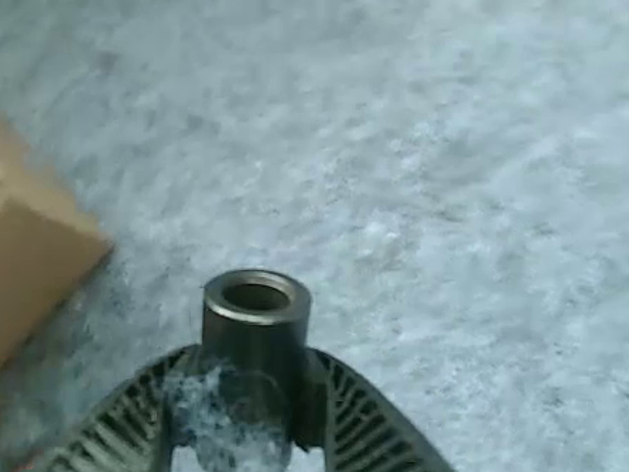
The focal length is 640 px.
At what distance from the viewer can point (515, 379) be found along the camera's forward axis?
158mm

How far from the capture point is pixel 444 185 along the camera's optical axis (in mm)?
172

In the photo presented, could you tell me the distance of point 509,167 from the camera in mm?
168

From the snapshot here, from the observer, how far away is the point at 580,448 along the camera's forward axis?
0.499ft

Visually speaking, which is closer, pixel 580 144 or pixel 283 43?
pixel 580 144

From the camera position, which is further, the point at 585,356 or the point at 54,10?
the point at 54,10

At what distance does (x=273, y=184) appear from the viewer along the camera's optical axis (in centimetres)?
18.5

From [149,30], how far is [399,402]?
140 mm

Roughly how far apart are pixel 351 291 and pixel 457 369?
34 mm

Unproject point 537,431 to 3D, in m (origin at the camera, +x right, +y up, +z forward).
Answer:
(0.053, -0.047, 0.155)

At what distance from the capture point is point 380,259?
0.566 feet

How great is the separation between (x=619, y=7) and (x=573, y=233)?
60mm

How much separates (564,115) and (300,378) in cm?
10.4

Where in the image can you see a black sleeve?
[257, 307]

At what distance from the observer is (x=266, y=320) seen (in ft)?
0.330

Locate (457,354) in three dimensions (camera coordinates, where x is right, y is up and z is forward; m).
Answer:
(0.036, -0.030, 0.163)

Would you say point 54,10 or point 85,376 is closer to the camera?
point 85,376

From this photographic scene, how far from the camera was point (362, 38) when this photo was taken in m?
0.186
